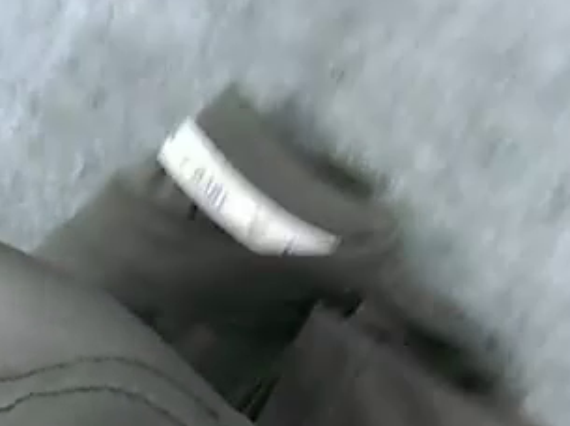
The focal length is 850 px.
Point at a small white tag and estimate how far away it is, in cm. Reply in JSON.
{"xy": [193, 161], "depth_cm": 21.1}
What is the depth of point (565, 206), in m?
0.24
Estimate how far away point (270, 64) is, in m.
0.25
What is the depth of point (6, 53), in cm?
25.4
